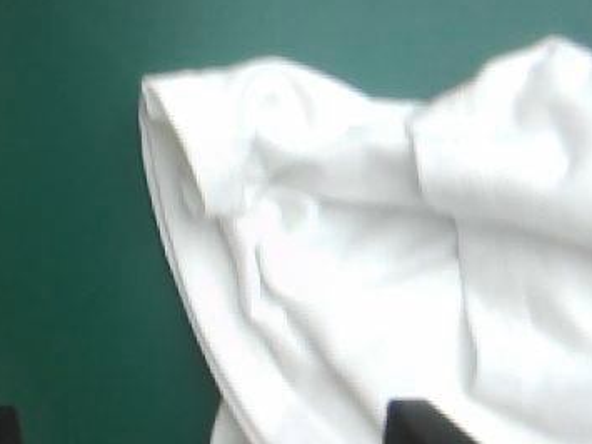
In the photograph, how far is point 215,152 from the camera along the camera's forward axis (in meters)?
0.315

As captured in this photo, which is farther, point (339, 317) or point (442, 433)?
point (339, 317)

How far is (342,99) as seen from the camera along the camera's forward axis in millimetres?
335

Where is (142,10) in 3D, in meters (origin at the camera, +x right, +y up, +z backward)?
(-0.064, 0.089, -0.345)

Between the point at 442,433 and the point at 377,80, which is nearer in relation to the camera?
the point at 442,433

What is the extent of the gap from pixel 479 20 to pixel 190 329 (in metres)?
0.171

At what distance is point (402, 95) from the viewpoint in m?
0.343

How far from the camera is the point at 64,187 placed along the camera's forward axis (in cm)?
33.2

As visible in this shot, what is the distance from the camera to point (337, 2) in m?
0.349

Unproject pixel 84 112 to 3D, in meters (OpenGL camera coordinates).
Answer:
(-0.088, 0.046, -0.337)

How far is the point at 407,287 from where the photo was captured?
0.326m

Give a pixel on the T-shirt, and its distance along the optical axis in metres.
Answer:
[469,269], 0.327 metres

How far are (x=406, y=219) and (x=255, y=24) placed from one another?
10.2cm

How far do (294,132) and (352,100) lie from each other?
0.026 meters

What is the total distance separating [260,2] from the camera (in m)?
0.347

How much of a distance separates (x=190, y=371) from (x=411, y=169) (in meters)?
0.117

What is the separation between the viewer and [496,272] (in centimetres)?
32.8

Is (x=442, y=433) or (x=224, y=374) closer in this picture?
(x=442, y=433)
